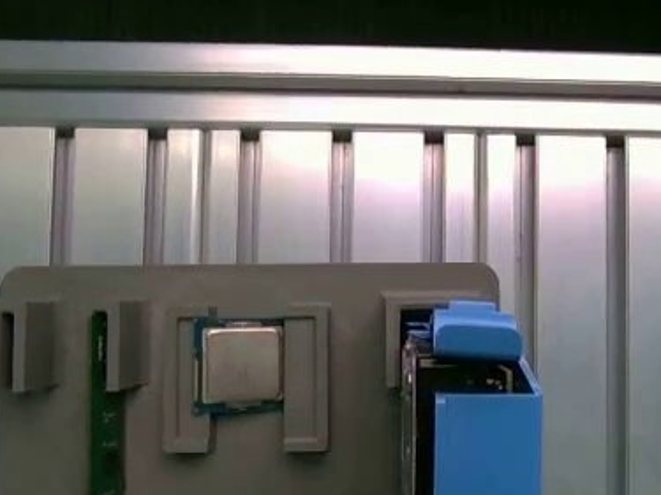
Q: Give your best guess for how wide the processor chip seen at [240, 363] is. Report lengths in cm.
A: roughly 3.1 cm
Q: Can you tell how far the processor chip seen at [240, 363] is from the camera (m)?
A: roughly 0.276 m
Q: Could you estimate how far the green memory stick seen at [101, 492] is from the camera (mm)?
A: roughly 263 mm
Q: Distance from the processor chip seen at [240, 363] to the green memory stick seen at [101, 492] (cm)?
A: roughly 7.0 cm
